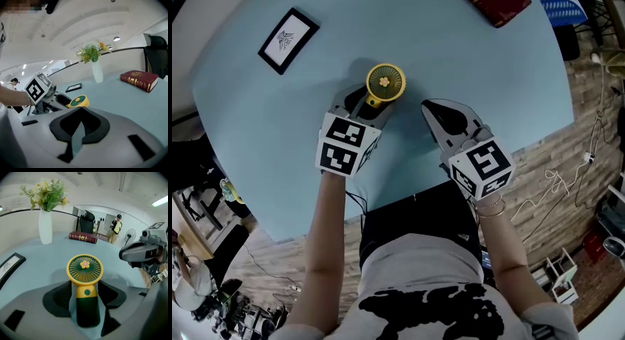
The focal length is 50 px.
### Along the viewing direction, how far away is the surface at (94, 97)?
258 mm

### Between the fan @ (77, 101) and the surface at (37, 85), which is at greater depth?
the fan @ (77, 101)

### What depth does the camera see the surface at (50, 59) at?
2825 mm

### Need to know how much deeper the surface at (93, 66) is than the surface at (74, 100).
174 mm

### Are the camera and the surface at (112, 115) separated by more than 41 mm? Reply YES or NO.
YES

### From this vantage point, how far off is the surface at (41, 44)?
1953 mm

